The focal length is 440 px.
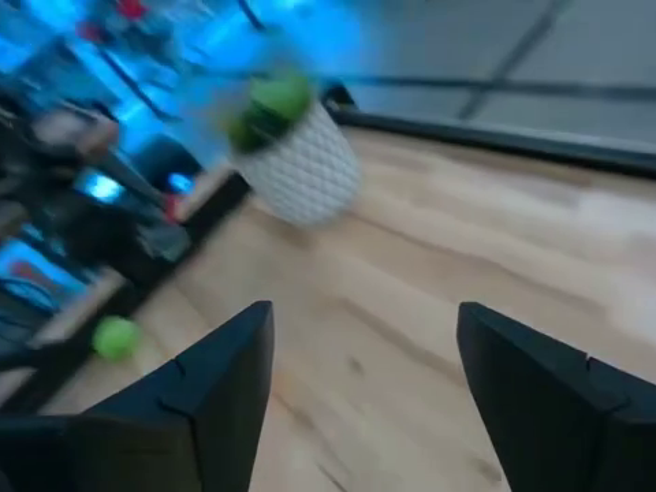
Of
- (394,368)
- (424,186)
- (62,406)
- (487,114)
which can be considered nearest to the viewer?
(394,368)

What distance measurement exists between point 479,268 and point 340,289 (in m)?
0.15

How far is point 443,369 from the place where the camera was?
0.37 metres

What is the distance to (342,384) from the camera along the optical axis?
40.8cm

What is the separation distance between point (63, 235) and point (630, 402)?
61.9 cm

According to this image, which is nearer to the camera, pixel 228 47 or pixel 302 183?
pixel 302 183

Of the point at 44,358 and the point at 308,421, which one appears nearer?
the point at 308,421

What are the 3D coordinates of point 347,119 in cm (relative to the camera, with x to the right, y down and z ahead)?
(3.1, -19.8, 69.5)

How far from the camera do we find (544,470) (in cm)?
7.3

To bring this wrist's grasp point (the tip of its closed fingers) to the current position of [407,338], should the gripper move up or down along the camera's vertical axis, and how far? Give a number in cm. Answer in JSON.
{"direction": "down", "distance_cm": 6.6}

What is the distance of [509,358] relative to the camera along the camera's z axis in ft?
0.27

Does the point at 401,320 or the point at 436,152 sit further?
the point at 436,152

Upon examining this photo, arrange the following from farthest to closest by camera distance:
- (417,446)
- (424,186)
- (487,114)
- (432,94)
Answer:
(432,94)
(487,114)
(424,186)
(417,446)

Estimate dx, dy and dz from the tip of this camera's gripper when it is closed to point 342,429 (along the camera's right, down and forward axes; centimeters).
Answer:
(0.0, 13.9, 27.0)

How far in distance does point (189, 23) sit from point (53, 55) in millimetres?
1231

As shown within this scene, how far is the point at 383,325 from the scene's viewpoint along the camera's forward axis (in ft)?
1.40

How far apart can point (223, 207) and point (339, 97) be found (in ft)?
0.87

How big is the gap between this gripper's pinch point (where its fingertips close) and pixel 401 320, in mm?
319

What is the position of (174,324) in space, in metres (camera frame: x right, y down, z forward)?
(-0.204, 0.104, 0.594)

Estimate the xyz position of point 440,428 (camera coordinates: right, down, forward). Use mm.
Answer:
(87, 140, 340)

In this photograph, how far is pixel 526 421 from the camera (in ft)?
0.26

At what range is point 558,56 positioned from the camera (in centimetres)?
197.9

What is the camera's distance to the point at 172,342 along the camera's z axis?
0.57 metres

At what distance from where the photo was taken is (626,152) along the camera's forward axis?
398mm

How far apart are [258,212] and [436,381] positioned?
0.39 meters

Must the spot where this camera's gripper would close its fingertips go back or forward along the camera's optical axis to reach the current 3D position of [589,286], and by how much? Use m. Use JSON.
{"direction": "forward", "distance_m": 0.240}

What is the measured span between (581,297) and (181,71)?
4.71 meters
